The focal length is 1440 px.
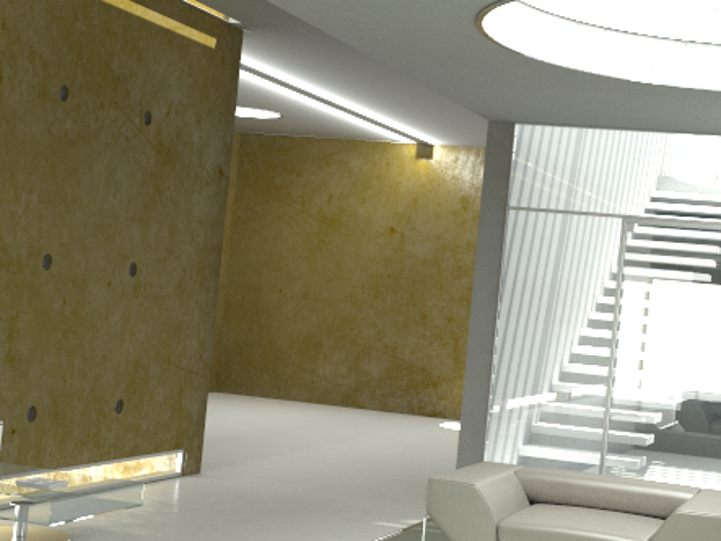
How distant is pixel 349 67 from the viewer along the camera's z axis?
12179mm

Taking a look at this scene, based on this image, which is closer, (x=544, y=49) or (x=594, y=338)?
(x=544, y=49)

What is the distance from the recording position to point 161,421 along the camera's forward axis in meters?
10.2

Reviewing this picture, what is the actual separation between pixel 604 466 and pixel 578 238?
1537mm

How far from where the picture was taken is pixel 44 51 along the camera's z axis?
8.53 m

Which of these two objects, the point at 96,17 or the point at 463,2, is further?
the point at 96,17

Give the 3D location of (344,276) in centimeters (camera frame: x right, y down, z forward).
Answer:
(-19, 7, 1792)

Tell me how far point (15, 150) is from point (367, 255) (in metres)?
9.69

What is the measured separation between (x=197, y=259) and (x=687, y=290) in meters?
3.51

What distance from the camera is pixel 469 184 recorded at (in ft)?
57.1

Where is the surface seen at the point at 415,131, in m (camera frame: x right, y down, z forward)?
(0.63, -1.58, 16.38)

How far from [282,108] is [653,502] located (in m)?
8.96

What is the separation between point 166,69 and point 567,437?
144 inches

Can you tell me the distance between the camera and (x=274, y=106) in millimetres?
15479

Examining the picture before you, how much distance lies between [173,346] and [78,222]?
156 cm

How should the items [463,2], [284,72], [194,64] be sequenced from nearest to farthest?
1. [463,2]
2. [194,64]
3. [284,72]

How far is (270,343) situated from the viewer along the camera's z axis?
18225 mm

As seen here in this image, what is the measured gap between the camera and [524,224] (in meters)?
9.81

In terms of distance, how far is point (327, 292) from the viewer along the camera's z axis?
1799 cm

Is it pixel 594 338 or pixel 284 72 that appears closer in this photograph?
pixel 594 338

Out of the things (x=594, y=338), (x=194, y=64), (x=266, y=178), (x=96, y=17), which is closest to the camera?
(x=96, y=17)

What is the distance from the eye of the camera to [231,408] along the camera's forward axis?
53.8ft

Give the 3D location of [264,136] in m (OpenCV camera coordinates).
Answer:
(-1.20, -1.69, 18.38)
